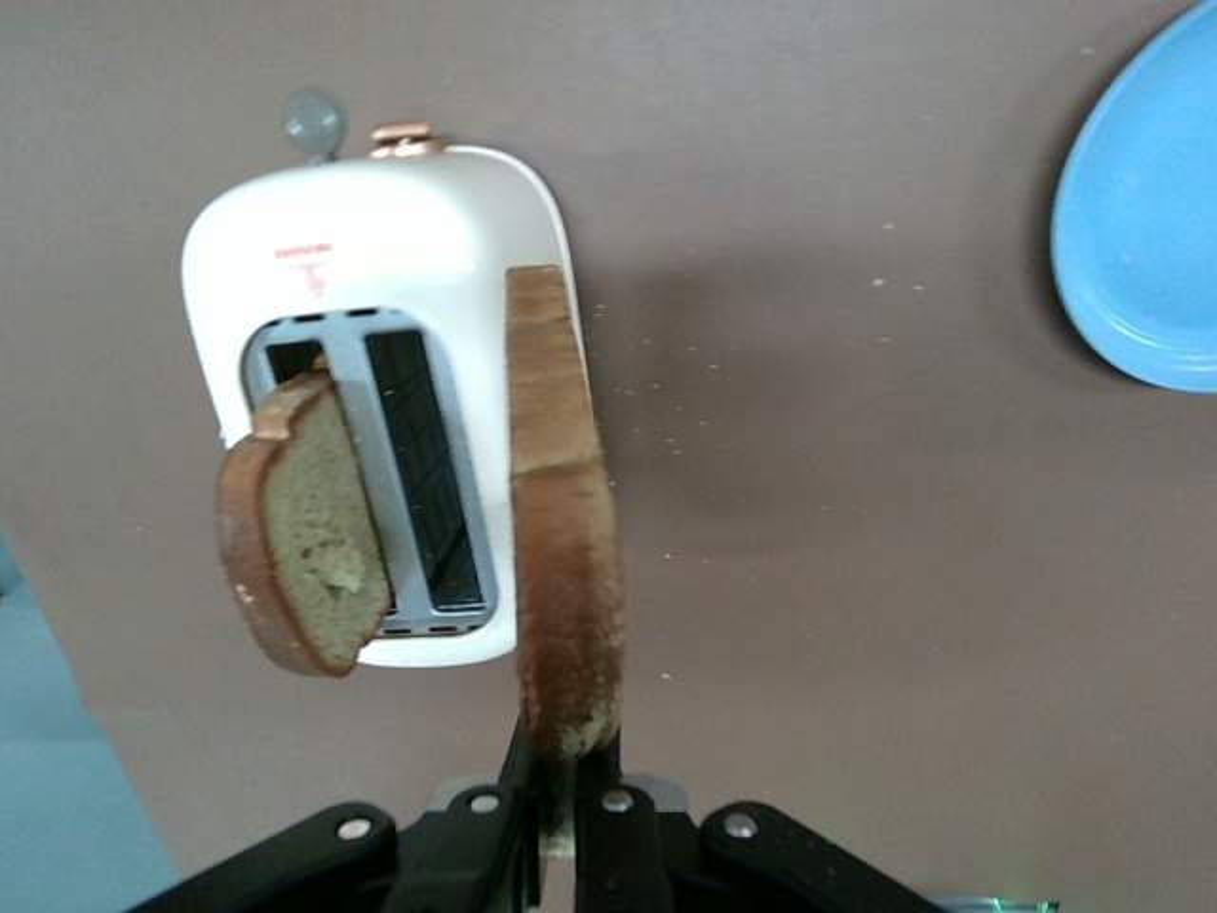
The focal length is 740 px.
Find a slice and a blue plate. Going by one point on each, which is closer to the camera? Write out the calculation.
Slice: at (301, 560), depth ≈ 26.3 cm
Blue plate: at (1134, 217), depth ≈ 37.9 cm
Comparison: 26.3 < 37.9
Closer to the camera: slice
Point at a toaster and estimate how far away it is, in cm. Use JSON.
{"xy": [366, 265], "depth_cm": 26.5}
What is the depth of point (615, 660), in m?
0.120
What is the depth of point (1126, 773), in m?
0.532
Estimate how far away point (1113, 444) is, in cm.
43.5
